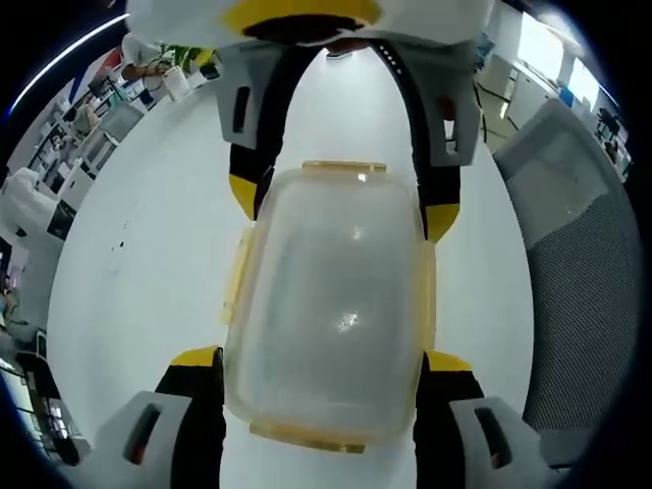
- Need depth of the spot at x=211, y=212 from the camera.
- 24.1 cm
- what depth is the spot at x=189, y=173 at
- 28.4 cm
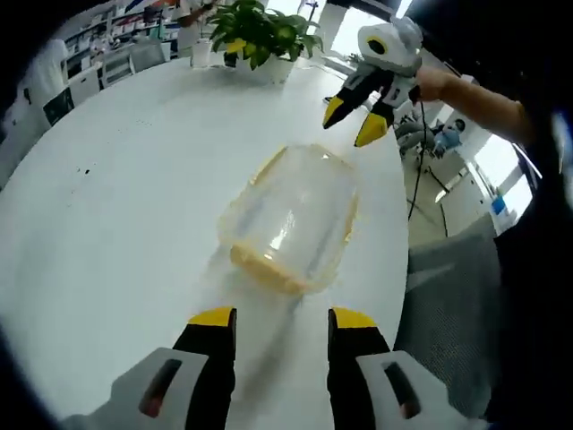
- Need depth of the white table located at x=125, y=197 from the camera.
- 20.3 cm
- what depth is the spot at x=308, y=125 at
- 42.1 cm
